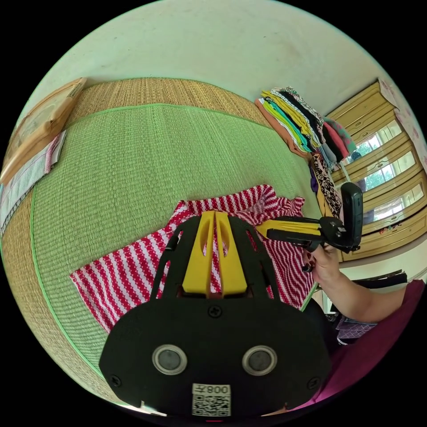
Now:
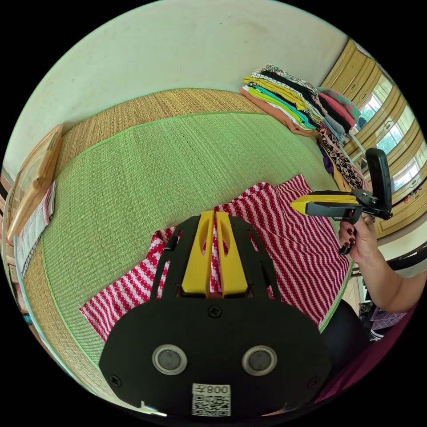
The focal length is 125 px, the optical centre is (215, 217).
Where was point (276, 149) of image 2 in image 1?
[276, 161]
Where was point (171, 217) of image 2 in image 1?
[191, 192]
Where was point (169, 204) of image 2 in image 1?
[191, 181]
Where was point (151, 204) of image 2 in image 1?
[175, 177]
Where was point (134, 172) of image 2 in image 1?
[160, 144]
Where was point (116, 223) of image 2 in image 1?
[136, 186]
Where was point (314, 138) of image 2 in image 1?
[307, 160]
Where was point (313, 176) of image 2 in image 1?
[299, 191]
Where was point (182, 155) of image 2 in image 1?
[204, 143]
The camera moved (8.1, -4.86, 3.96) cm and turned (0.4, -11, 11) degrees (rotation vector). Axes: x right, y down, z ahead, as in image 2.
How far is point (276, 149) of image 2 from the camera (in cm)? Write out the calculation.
In image 1: (276, 161)
Lens distortion: too large to triangulate
Depth ~ 42.8 cm
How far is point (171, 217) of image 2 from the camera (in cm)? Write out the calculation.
In image 1: (191, 192)
Lens distortion: small
Corrected for the turn = (191, 192) rotated by (-0.4, 11, -11) degrees = (211, 196)
Parallax in x = 211 - 171 = 40 px
Pixels from centre = 211 - 215 = -4 px
Depth = (focal length * move right - pixels from centre * move ahead) / parallax = (125 * 8.1 - (-4) * 3.96) / 40 = (1012.5 - (-15.84)) / 40 = 1028.34 / 40 = 25.7 cm
